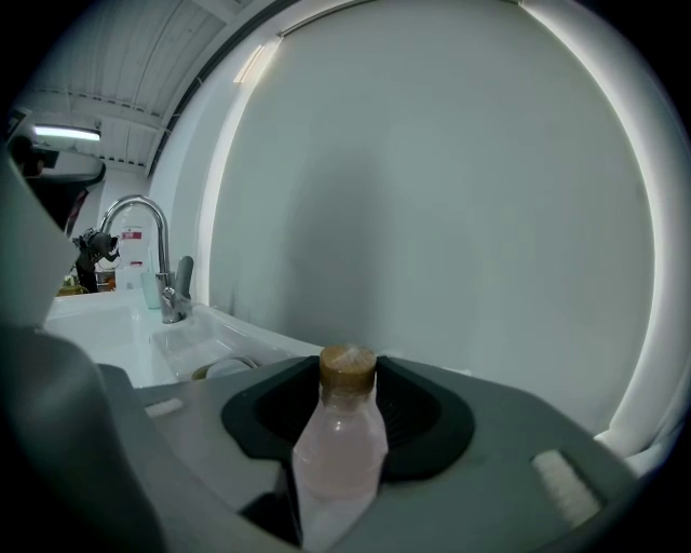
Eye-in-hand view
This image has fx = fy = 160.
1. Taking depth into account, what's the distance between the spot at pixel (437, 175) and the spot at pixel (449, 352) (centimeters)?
32.5 centimeters
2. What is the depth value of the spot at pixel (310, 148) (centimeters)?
34.3 centimeters
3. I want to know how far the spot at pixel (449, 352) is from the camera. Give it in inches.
10.1 inches
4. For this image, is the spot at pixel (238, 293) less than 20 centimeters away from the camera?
no
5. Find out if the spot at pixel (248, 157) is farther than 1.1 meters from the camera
no
